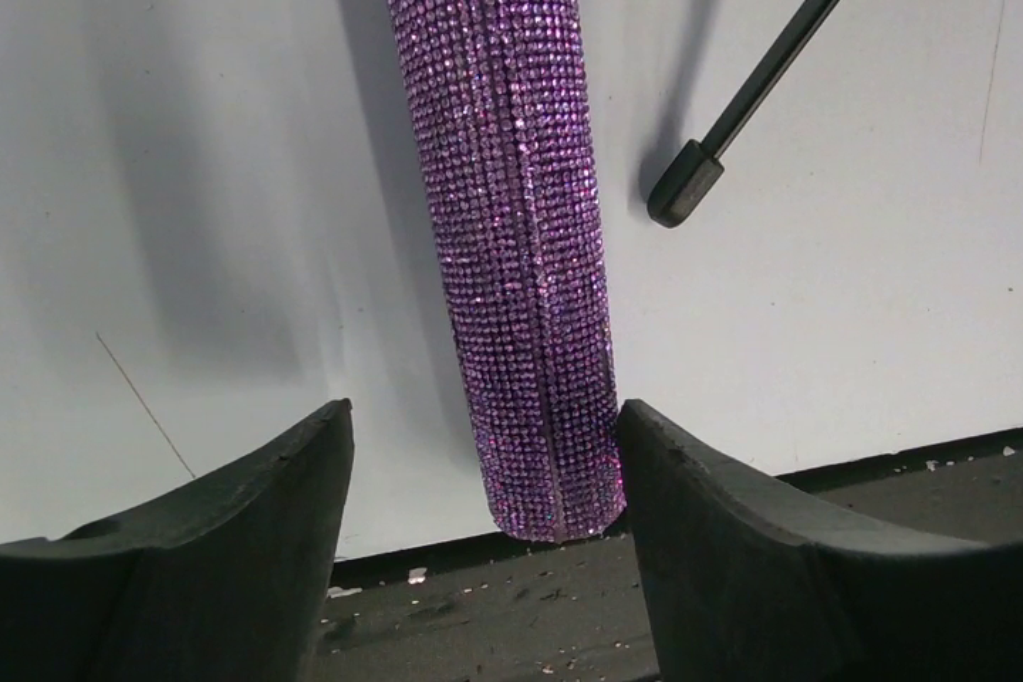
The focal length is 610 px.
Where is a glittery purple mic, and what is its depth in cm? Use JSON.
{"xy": [488, 50], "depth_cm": 11.8}
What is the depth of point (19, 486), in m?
0.151
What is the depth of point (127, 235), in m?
0.144
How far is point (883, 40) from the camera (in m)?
0.174
